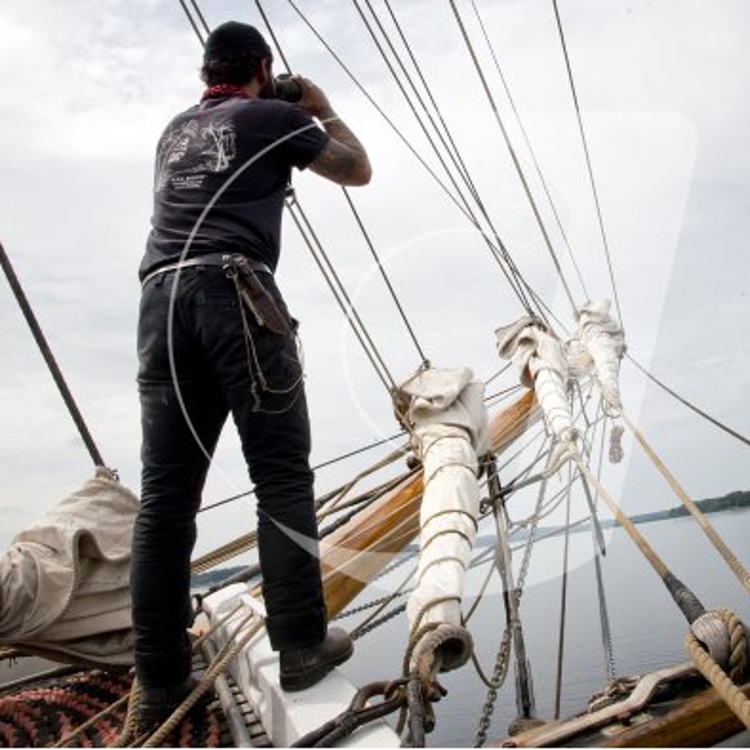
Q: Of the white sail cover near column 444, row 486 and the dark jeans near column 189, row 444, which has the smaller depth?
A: The dark jeans is closer.
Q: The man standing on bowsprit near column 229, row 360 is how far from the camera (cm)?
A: Depth: 210.7 cm.
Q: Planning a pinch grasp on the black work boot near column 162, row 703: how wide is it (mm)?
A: Around 102 mm, I'd say.
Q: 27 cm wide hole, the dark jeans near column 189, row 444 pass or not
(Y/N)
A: N
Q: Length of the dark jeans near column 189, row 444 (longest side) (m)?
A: I'd say 1.016 m.
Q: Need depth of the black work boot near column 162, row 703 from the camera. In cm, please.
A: I'd say 219.1 cm.
